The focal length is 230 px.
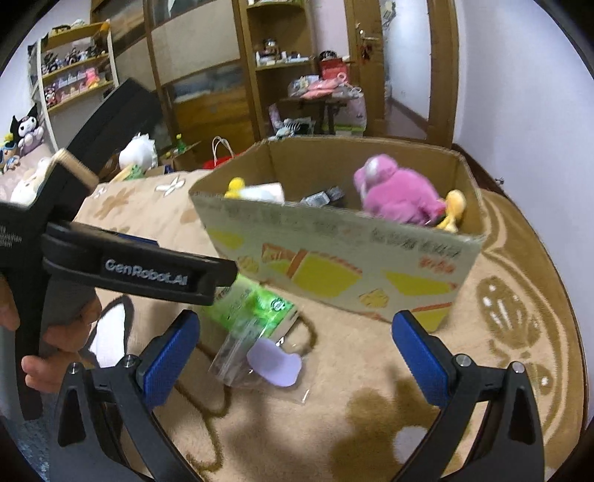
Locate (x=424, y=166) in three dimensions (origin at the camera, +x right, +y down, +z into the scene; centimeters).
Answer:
(13.9, -8.7, 21.0)

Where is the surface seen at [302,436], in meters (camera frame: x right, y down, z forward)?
(0.005, 0.146, 0.131)

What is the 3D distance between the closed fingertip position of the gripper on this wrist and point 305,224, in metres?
0.056

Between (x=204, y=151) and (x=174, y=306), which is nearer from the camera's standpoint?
(x=174, y=306)

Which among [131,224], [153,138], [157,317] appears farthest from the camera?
[153,138]

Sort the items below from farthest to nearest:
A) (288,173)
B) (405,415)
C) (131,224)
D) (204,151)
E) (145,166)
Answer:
(204,151), (145,166), (131,224), (288,173), (405,415)

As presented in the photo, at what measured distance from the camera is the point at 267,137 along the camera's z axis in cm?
134.6

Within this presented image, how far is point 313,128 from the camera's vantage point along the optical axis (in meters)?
1.409

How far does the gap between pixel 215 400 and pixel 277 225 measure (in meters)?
0.160

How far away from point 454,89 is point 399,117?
2.233 ft

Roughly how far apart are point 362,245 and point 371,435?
146mm

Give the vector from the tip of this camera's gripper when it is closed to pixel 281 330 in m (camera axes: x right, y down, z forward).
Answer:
(-0.013, 0.034, 0.054)

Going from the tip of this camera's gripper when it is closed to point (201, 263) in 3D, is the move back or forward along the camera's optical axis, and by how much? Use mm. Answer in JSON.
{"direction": "back", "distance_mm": 39}

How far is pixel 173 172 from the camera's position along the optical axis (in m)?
1.084

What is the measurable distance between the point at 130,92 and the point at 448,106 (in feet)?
7.075

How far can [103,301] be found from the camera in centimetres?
24.1

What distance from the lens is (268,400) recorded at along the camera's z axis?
0.511 feet

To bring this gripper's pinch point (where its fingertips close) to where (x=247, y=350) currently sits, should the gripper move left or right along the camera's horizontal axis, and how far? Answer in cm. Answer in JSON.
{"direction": "left", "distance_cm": 3.7}

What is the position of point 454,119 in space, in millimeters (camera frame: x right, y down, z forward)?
(1376, -1094, 1399)

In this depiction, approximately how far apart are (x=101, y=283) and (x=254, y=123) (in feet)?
4.712

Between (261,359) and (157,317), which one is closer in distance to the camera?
(261,359)

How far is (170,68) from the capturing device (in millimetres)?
1003

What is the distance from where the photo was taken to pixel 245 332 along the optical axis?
0.558 feet

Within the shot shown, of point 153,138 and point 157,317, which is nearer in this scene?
point 157,317

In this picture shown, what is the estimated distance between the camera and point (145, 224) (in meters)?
0.378

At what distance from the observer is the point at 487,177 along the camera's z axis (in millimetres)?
1122

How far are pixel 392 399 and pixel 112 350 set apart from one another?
29.8 centimetres
